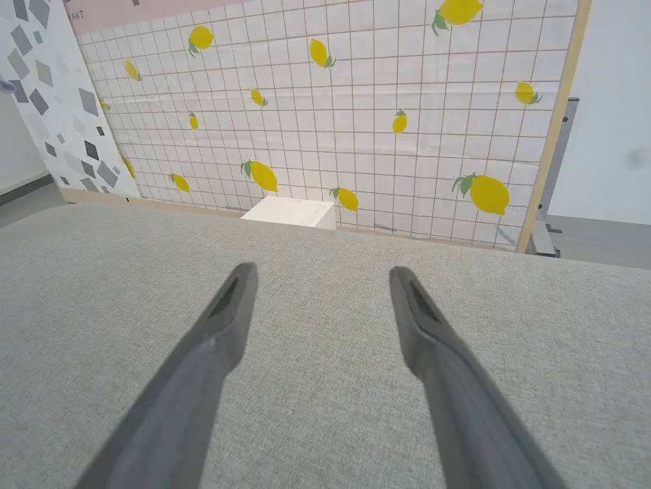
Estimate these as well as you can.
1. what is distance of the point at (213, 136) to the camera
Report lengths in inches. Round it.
About 38 inches
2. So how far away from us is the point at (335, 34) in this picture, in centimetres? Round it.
About 70 centimetres
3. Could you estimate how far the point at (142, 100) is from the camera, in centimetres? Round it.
About 99 centimetres
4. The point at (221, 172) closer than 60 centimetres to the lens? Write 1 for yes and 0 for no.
0
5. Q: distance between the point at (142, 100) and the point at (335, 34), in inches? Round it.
About 26 inches
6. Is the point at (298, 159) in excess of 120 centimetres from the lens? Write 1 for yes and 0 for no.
0
